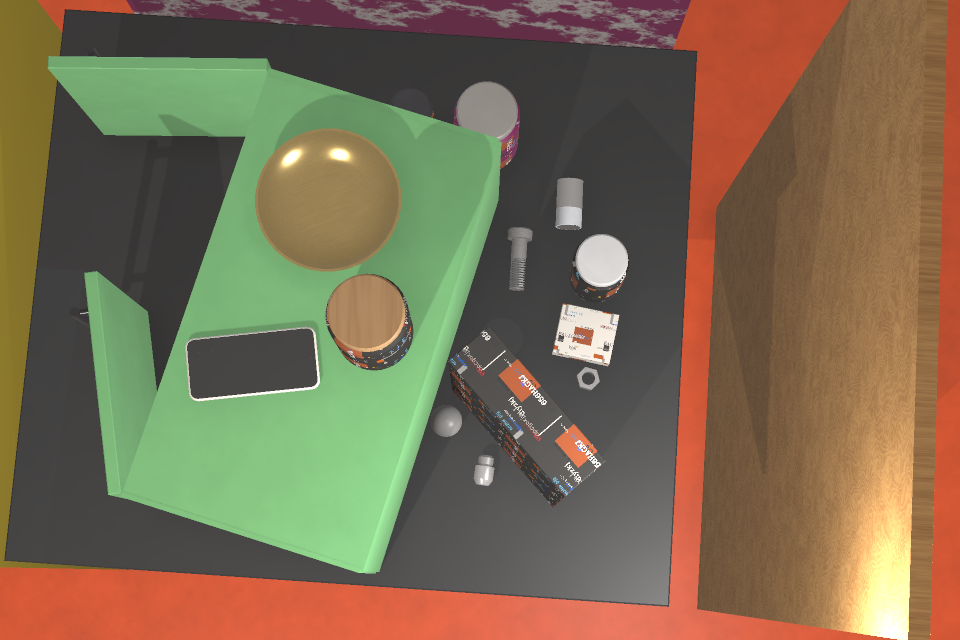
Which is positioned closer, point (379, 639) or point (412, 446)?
point (412, 446)

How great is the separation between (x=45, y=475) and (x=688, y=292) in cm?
137.6

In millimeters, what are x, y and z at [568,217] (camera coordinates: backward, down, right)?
(-2122, -129, 112)

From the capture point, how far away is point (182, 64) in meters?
1.88

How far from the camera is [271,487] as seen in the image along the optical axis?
1813 mm

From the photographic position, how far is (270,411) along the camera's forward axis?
1825mm

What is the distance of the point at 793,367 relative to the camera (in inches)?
86.77

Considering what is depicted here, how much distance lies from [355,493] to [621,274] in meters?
0.44

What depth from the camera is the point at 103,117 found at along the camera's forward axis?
208.5 cm

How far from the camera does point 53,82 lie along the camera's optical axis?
7.571 feet

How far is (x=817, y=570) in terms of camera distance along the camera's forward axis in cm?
195.8

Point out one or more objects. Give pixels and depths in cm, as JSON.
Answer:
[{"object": "bolt", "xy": [518, 255], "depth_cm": 212.3}, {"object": "jar", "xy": [598, 268], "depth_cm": 202.8}]

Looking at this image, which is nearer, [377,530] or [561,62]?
[377,530]

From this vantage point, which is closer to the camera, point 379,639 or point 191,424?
point 191,424

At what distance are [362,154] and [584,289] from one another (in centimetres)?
36.9

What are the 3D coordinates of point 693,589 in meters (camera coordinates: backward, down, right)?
(-3.012, 0.482, 0.382)

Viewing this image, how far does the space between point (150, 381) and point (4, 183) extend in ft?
1.03

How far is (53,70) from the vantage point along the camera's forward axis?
74.48 inches
